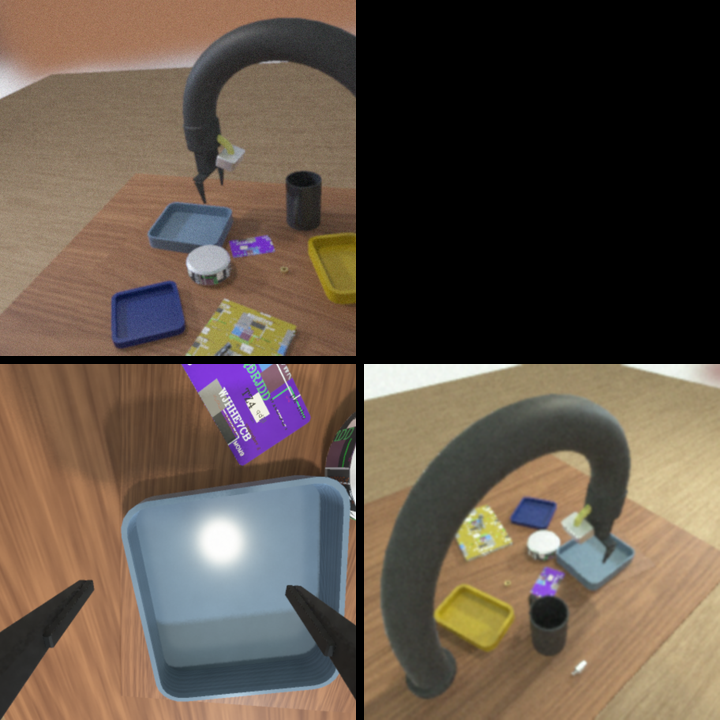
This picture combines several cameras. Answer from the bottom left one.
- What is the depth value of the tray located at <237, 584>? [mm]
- 188 millimeters
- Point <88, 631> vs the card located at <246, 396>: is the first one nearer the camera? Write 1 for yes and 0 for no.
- 0
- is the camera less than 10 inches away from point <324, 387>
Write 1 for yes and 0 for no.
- 1
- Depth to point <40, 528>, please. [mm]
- 186 millimeters
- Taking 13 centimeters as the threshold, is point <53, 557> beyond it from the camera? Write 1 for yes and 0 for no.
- 1
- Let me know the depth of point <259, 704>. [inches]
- 9.0 inches
